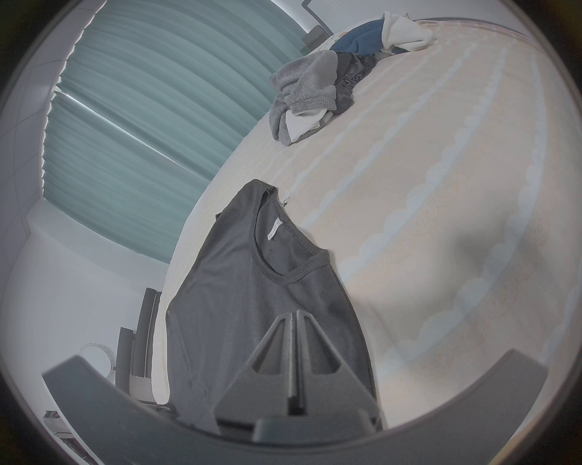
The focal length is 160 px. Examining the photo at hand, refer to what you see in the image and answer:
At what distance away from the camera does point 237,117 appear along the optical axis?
118.4 cm

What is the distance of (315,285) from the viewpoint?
0.132m

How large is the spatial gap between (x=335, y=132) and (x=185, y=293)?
1.838 feet

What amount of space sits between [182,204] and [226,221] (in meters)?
1.714

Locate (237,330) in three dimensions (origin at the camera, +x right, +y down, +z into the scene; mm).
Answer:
(-70, 130, 181)

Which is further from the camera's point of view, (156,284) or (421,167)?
(156,284)

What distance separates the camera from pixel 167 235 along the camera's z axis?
1.813m

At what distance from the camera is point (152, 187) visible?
1.352 m

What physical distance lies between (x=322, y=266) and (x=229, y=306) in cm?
16.7

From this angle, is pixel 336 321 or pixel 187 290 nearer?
pixel 336 321

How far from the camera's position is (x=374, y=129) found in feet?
0.558

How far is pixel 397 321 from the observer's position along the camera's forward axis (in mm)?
84

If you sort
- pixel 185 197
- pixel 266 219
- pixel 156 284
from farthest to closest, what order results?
pixel 156 284
pixel 185 197
pixel 266 219

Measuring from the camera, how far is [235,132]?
4.160ft

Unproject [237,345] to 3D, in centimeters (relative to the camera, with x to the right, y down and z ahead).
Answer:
(-6.7, 14.5, 16.9)

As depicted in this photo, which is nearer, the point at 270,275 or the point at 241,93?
the point at 270,275

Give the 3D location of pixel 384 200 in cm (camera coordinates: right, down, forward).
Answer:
(8.5, -2.8, 12.8)

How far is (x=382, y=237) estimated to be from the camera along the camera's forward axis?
11.7 centimetres

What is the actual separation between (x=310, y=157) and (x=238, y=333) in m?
0.281

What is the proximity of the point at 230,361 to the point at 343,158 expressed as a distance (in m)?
0.307

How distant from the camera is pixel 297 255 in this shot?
0.543 feet

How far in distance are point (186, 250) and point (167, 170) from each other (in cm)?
122.3

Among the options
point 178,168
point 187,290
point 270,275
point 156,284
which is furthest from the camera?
point 156,284
